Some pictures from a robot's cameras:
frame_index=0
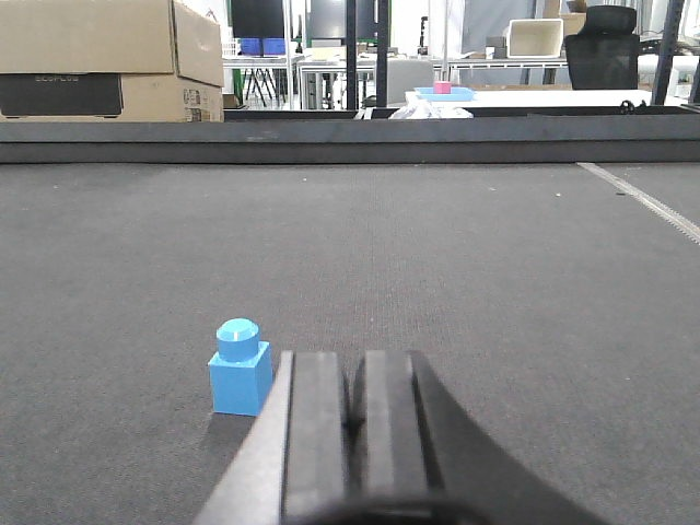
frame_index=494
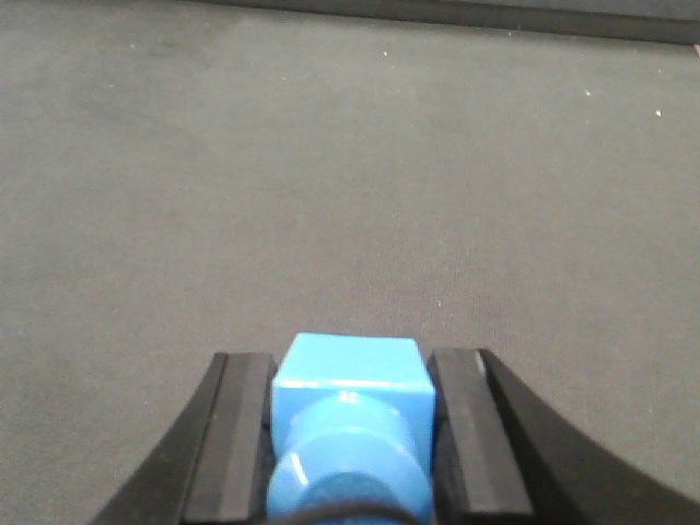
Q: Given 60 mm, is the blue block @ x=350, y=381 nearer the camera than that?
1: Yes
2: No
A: 2: No
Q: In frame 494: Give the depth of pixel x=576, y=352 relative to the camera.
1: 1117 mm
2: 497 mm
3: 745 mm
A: 2: 497 mm
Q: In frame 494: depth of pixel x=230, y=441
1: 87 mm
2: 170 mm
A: 1: 87 mm
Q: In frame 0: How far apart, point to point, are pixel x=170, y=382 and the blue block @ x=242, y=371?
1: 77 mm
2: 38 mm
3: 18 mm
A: 1: 77 mm
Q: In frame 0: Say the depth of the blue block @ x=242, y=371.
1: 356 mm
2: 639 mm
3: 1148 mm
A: 1: 356 mm
